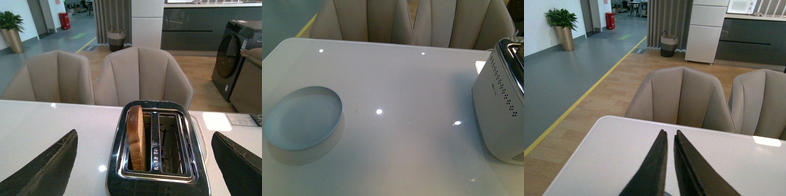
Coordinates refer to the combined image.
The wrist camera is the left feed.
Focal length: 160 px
Which horizontal and vertical shift centers the end effector on the toaster at x=157, y=180? (Unit: meters) Format: JSON Count right and up as positive.
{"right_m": 0.03, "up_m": -0.14}

Can you tell me how I should move the hand, sideways, vertically and forward or back, to get to the bread at x=136, y=136? (Unit: meters) Format: JSON Count right and up and forward as positive.
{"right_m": 0.00, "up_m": -0.11, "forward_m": 0.11}

the depth at the toaster at x=157, y=180? (Unit: meters) Format: JSON
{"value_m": 0.23}

